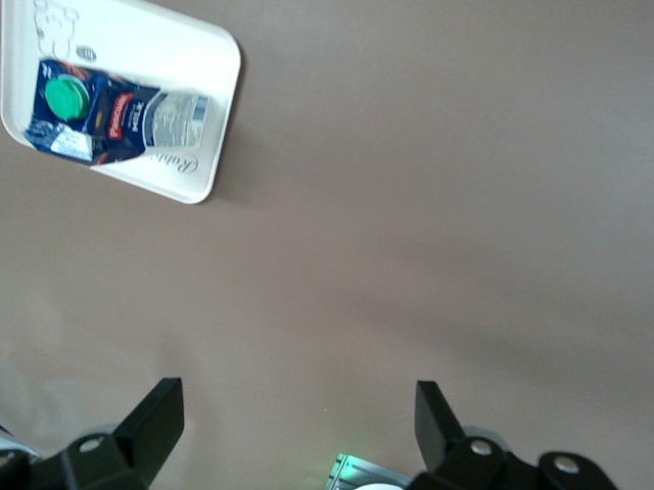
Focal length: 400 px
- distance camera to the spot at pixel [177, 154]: 52 cm.
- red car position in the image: Red car not found.
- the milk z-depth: 34 cm.
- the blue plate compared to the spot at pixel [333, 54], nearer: Not in this picture.
